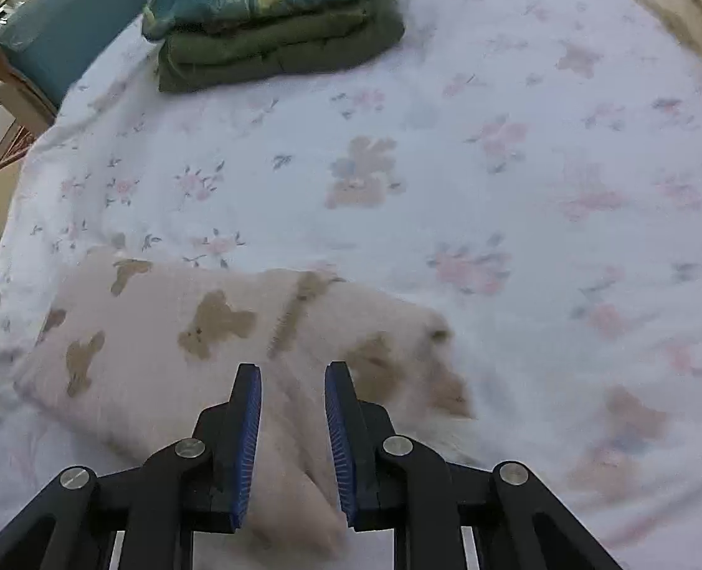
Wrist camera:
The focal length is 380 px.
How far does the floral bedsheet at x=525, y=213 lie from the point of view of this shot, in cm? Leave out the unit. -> 24.1
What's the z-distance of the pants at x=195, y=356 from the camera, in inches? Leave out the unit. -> 6.4
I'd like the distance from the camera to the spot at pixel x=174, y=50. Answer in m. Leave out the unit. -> 0.324
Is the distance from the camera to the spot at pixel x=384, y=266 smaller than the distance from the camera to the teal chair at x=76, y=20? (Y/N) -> Y
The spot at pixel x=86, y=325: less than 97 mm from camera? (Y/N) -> N
